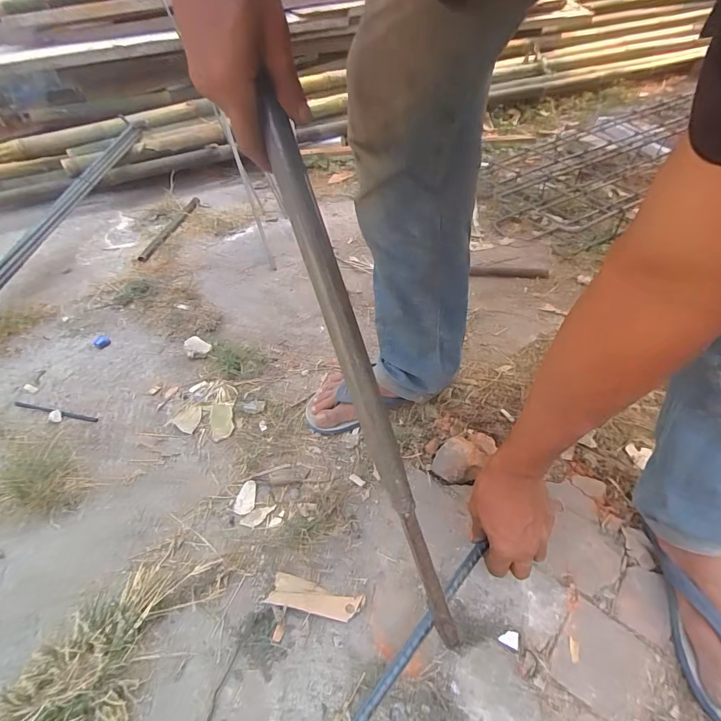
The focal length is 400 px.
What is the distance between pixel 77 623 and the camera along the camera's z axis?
0.47 metres

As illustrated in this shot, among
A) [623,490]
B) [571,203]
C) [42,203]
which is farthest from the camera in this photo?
[42,203]

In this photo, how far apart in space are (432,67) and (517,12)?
104 millimetres

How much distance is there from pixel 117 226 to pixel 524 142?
1534mm

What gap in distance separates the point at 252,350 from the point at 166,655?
507 millimetres

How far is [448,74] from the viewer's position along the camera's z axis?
1.201 feet

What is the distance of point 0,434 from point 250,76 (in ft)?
2.43

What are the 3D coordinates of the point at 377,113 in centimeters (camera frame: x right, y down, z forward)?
(1.6, -23.4, 38.0)

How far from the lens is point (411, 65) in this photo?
1.180 feet

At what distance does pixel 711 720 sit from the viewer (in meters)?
0.41

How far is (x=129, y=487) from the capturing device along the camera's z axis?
0.60m

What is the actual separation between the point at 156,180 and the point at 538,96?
69.61 inches

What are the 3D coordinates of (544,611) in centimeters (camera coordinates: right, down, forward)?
(21.1, 29.0, 46.6)

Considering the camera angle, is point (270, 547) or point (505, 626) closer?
point (505, 626)

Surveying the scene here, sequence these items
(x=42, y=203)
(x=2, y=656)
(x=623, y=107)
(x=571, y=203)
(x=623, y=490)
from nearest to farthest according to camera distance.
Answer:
(x=2, y=656), (x=623, y=490), (x=571, y=203), (x=42, y=203), (x=623, y=107)

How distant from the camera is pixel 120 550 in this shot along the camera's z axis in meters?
0.54

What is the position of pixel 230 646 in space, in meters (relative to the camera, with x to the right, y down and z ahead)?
(-0.149, 0.328, 0.457)

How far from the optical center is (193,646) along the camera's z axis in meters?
0.46

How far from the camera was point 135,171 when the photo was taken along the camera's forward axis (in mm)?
1362

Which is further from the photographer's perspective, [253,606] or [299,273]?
[299,273]

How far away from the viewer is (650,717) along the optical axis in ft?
1.34

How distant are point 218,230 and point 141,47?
2.774 feet

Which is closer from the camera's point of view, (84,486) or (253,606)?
(253,606)
